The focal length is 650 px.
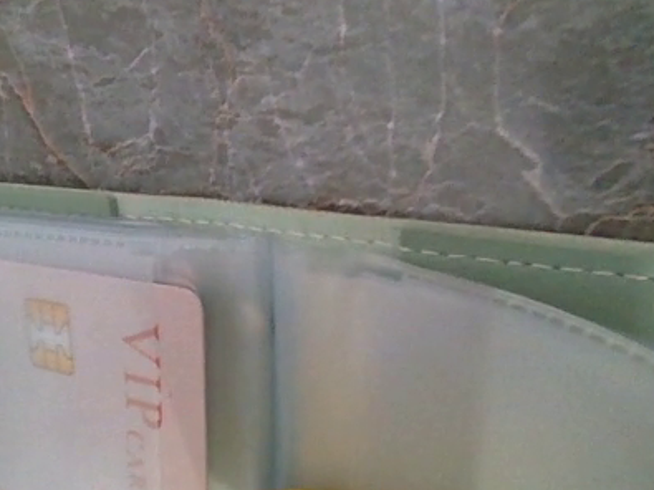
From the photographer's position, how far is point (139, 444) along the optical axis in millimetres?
100

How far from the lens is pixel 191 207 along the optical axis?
9.3 cm

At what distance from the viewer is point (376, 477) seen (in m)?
0.09

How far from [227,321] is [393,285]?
25 mm

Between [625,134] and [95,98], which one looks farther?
[95,98]

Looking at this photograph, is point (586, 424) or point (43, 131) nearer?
point (586, 424)

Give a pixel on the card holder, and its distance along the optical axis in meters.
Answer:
[540,298], 0.075 meters

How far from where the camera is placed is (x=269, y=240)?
0.09 m

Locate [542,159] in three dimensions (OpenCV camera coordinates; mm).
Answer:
(24, -9, 74)

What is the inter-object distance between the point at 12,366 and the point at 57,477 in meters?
0.02

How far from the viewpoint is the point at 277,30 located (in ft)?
0.27

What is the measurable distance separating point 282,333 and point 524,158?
38 mm

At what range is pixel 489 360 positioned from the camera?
0.254ft

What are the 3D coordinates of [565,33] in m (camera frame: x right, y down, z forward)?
(0.025, -0.022, 0.071)

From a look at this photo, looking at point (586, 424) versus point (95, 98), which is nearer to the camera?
point (586, 424)

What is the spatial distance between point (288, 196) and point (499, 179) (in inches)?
1.07

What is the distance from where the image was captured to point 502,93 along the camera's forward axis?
0.243 ft

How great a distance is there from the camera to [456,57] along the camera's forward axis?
0.247 feet
